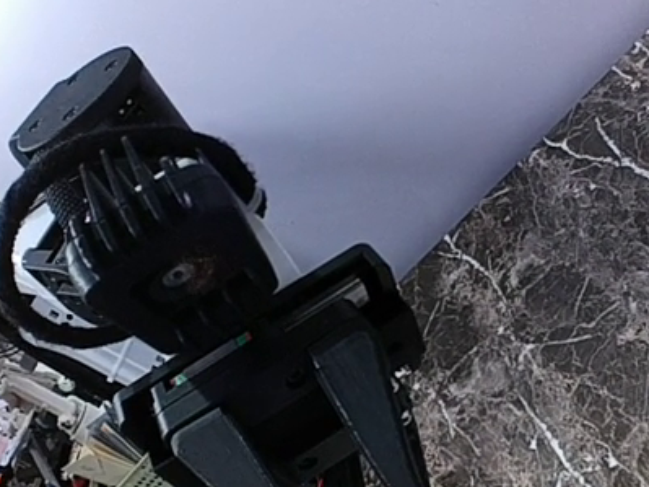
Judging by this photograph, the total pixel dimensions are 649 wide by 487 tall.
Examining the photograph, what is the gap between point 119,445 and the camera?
83.3cm

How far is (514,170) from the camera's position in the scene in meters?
0.60

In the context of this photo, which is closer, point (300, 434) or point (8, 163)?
point (300, 434)

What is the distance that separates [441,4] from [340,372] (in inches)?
20.19

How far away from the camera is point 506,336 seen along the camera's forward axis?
1.538 feet

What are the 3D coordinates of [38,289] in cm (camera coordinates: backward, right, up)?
(-32.0, -18.1, -2.8)

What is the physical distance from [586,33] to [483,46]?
13.3 centimetres

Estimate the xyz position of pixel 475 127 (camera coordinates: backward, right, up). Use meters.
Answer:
(-0.625, 0.175, 0.136)

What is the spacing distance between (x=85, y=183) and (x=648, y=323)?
15.02 inches

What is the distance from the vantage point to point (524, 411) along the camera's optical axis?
0.40 metres

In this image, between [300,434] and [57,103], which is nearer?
[300,434]

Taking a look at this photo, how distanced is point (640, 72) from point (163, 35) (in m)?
0.51

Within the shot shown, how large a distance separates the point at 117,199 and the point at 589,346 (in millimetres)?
384

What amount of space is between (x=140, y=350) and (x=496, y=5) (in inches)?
19.97

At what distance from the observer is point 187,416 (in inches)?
6.07

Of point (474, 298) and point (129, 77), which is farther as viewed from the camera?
point (474, 298)

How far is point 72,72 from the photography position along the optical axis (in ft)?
1.83

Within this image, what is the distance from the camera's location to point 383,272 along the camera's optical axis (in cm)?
18.1

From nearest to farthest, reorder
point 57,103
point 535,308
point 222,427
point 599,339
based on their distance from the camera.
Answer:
1. point 222,427
2. point 57,103
3. point 599,339
4. point 535,308

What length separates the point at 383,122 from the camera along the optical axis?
61.5 cm

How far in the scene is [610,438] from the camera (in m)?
0.33

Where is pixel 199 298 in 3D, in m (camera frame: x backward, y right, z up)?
(-0.121, -0.028, -0.012)

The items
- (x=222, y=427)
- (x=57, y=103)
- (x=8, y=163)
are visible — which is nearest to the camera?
(x=222, y=427)
